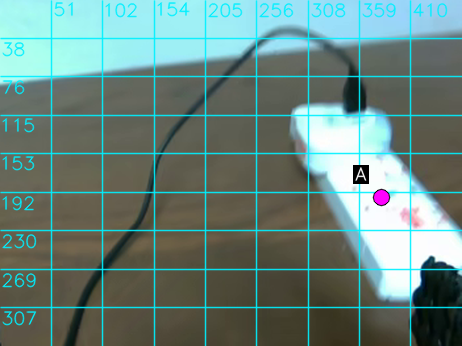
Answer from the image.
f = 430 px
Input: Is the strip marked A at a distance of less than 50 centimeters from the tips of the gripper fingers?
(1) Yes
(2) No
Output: 1
